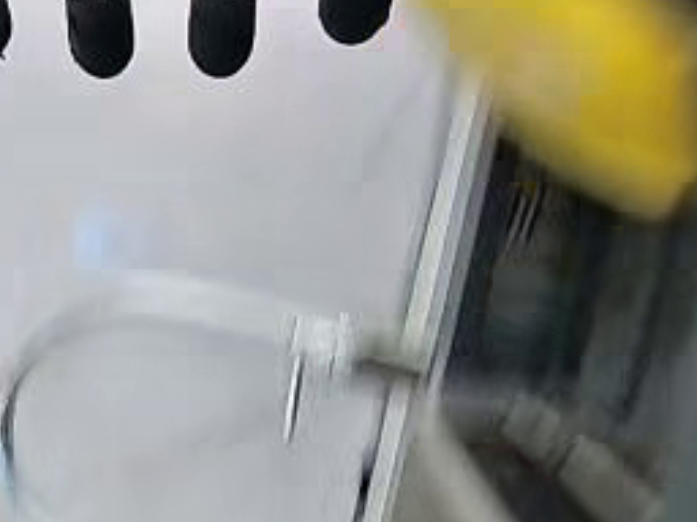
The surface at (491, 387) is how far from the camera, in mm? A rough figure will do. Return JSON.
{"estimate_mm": 607}
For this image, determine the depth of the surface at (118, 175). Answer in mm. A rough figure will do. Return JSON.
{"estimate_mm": 731}
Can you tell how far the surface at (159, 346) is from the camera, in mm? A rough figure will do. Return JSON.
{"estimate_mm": 757}
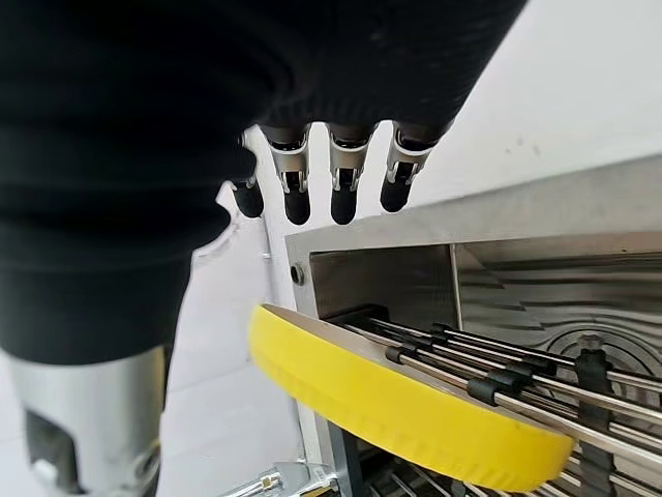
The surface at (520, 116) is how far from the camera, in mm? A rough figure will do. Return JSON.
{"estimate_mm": 151}
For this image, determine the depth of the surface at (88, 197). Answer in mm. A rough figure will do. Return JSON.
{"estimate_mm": 45}
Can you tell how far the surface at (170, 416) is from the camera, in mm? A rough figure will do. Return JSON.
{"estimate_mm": 429}
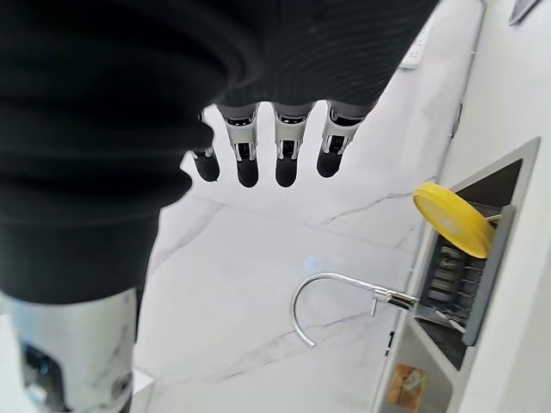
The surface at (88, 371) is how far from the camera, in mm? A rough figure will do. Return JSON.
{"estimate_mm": 67}
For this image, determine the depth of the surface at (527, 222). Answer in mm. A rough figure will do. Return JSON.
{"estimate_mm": 330}
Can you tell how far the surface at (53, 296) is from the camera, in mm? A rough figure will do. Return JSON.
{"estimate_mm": 61}
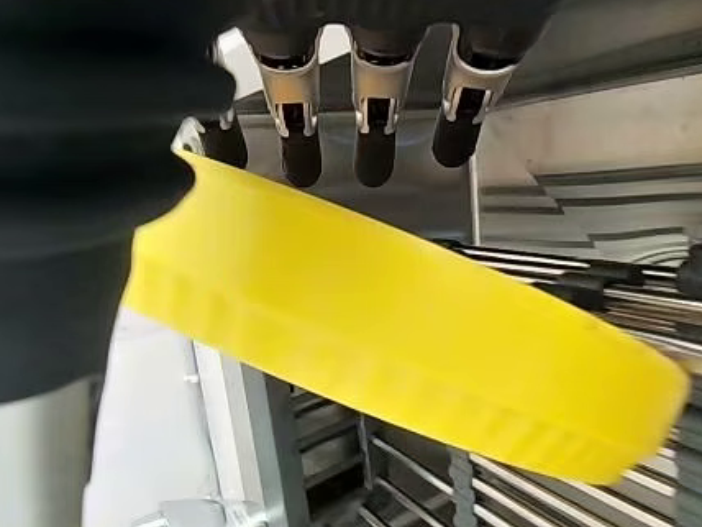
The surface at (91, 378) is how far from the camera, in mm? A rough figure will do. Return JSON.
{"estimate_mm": 65}
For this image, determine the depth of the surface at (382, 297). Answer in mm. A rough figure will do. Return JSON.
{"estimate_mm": 112}
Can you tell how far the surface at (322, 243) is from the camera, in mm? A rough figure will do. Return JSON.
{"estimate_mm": 111}
